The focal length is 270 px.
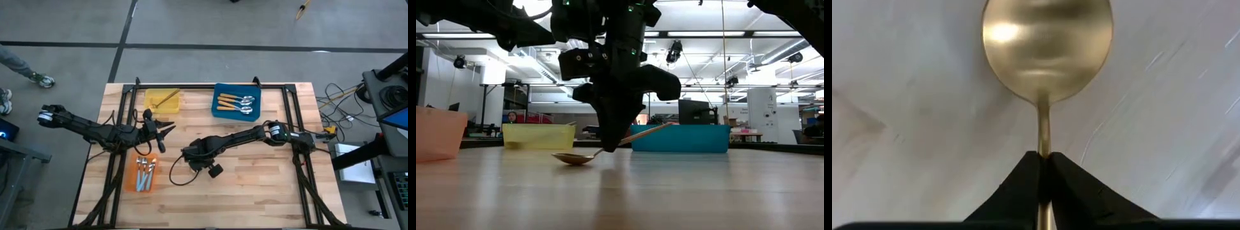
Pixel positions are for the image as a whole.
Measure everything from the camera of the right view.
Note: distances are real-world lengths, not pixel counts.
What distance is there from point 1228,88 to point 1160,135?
38 millimetres

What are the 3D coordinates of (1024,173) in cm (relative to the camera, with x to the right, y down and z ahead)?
(-0.4, 1.9, 8.6)

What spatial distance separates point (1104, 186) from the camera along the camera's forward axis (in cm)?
7.8

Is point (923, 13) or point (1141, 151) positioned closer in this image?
point (923, 13)

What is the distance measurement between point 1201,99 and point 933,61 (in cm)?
12.3

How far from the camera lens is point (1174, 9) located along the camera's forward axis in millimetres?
117

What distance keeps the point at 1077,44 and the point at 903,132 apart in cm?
8.2

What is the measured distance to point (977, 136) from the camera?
0.119m

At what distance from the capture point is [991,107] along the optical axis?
0.116 metres

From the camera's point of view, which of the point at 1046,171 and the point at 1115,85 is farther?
the point at 1115,85

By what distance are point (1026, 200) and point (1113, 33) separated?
82 mm

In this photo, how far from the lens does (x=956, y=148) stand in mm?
119

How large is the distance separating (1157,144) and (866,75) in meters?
0.134

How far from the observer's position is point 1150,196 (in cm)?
13.8

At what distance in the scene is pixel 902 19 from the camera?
4.07 inches

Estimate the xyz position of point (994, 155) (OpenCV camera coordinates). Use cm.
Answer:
(-1.9, 1.9, 12.2)

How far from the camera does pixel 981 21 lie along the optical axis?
0.103 metres

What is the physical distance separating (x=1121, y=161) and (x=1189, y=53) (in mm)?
58

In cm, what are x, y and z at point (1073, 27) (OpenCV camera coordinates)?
(1.4, -3.4, 10.5)

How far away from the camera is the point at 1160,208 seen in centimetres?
14.1
